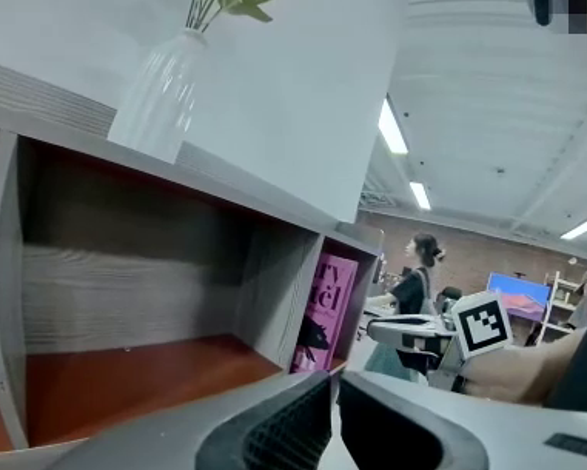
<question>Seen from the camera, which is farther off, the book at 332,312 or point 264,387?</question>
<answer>book at 332,312</answer>
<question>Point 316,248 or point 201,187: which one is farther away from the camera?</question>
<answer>point 316,248</answer>
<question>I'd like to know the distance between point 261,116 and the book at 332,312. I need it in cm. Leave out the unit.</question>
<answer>32.3</answer>
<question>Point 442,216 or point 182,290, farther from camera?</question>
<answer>point 442,216</answer>
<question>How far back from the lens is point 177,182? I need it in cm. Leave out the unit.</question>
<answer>16.3</answer>
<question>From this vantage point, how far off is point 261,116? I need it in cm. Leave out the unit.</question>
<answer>35.3</answer>
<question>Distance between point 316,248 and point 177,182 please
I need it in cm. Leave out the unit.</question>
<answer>19.8</answer>
